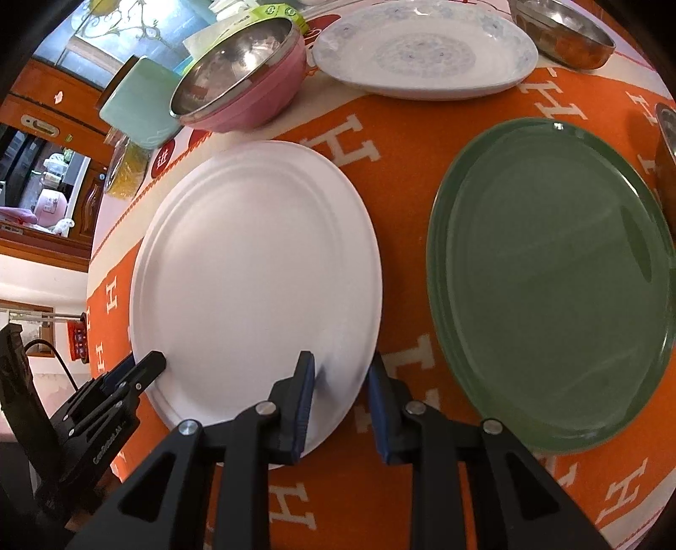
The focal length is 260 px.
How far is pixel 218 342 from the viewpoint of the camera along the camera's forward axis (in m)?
0.160

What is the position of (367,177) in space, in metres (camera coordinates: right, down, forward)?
(0.017, -0.067, 0.141)

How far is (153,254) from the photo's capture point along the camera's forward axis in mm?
189

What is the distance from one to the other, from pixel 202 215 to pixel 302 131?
0.103 metres

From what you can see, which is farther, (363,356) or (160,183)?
(160,183)

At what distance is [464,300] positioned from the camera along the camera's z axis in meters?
0.108

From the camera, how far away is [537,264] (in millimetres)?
98

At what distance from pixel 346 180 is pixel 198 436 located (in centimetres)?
13.0

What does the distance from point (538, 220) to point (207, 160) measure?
0.235m

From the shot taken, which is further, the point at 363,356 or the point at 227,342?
the point at 227,342

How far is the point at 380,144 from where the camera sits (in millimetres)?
141

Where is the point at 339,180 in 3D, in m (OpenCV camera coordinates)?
(0.000, -0.059, 0.128)

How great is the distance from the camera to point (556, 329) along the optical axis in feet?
0.301

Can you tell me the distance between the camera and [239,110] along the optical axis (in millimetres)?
135

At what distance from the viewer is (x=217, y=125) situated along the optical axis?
14.5 cm

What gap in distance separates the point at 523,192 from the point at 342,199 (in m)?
0.097

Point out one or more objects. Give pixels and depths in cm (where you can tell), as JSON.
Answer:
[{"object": "patterned white plate", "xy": [423, 56]}, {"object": "steel bowl", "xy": [561, 33]}, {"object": "large white paper plate", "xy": [252, 262], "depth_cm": 15.7}, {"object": "green plate", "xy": [549, 287], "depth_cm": 9.5}]

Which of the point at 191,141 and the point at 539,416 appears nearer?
the point at 539,416
